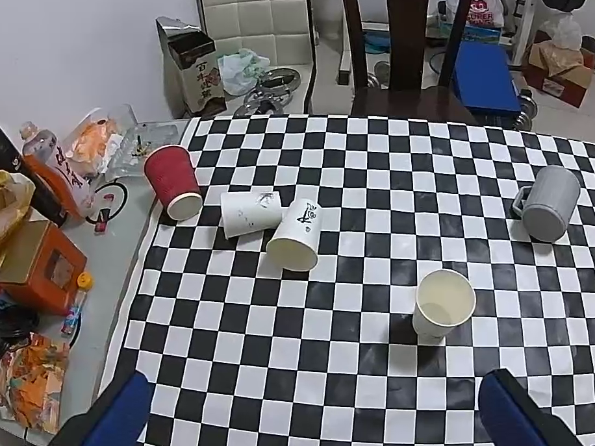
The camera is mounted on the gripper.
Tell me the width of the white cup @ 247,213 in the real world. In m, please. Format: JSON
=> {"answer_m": 0.065}
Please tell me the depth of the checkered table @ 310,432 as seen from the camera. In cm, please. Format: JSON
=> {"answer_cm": 48.1}
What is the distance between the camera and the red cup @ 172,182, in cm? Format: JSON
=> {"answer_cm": 64.4}
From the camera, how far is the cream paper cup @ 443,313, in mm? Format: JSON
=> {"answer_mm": 479}
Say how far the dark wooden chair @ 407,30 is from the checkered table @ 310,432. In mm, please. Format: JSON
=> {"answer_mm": 1242}
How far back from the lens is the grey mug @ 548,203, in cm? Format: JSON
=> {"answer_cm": 54.3}
